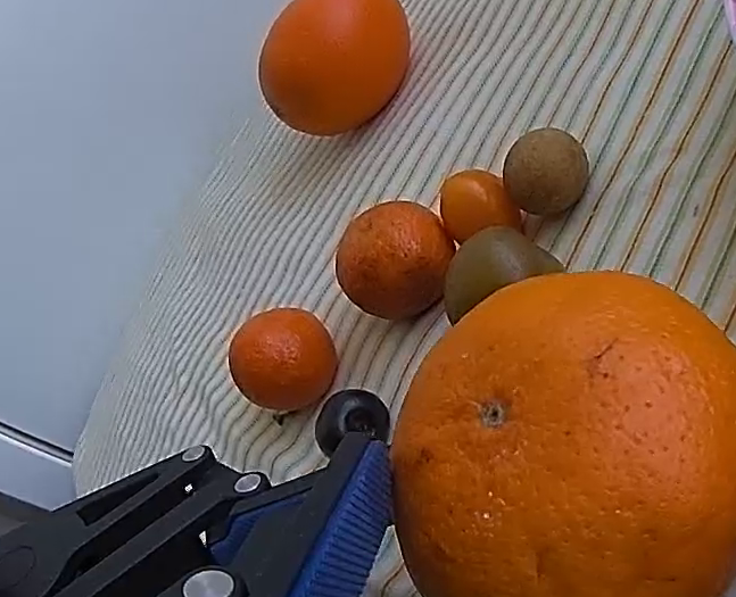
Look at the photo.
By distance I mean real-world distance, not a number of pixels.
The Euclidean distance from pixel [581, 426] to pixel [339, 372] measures 15.5 centimetres.
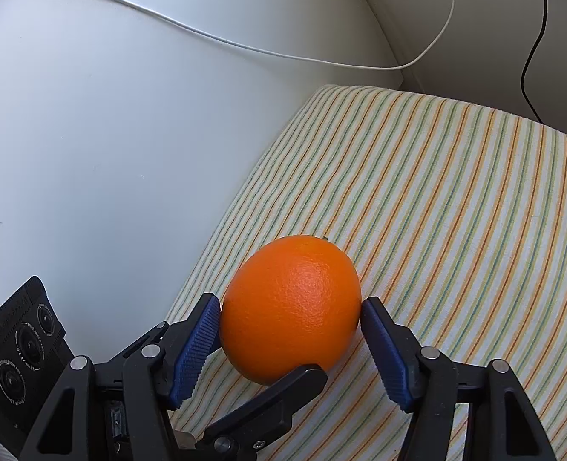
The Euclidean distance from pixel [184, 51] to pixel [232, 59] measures 3.5 centimetres.
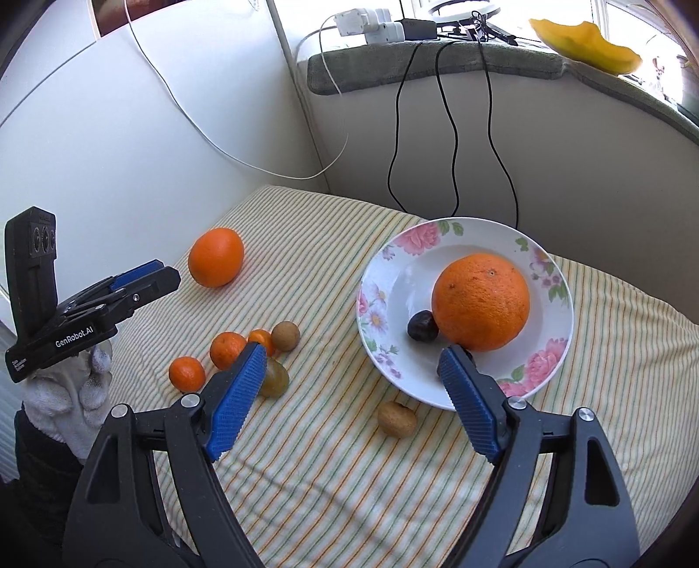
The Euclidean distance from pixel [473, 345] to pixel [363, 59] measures 42.0 centimetres.
